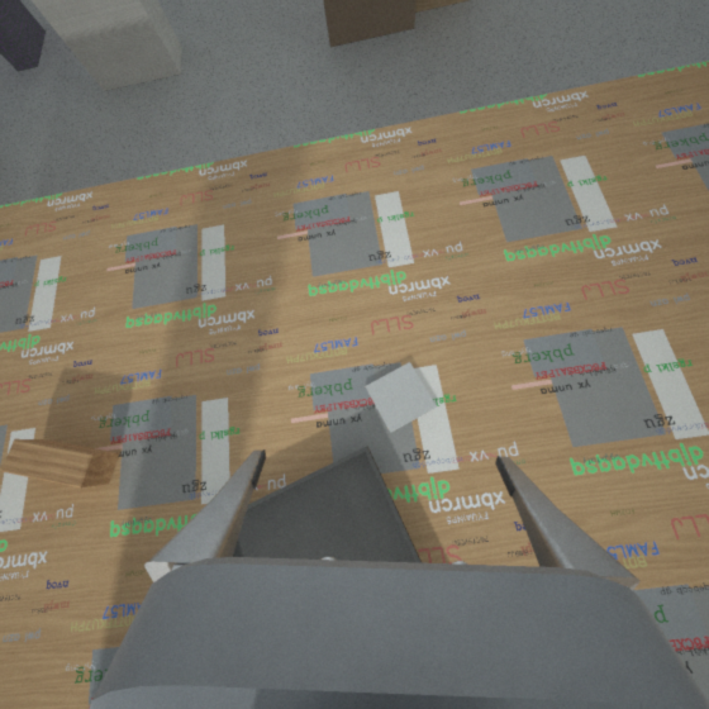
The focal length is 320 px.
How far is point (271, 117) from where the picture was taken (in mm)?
1661

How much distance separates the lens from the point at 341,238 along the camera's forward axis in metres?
0.35

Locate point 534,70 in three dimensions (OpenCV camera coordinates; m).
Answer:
(0.877, -1.382, 1.563)

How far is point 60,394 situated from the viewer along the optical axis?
0.34 meters

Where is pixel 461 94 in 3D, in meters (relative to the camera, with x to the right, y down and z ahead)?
(0.522, -1.270, 1.569)

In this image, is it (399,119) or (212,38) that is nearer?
(399,119)

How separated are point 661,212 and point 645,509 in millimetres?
287

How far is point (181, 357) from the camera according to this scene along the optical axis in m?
0.34

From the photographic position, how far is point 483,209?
34.7cm

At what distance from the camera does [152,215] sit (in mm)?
393

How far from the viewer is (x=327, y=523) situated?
0.899 ft

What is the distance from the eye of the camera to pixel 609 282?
0.31m

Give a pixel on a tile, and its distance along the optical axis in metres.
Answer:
(400, 396), 0.297 metres

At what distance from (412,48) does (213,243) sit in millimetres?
2038

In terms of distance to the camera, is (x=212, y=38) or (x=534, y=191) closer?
(x=534, y=191)

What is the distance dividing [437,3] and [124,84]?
70.70 inches

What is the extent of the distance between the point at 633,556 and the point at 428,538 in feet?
0.51

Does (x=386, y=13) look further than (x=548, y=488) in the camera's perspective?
Yes

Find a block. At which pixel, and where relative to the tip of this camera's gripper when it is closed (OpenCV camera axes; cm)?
(60, 462), offset (-27.1, 5.0, 14.1)
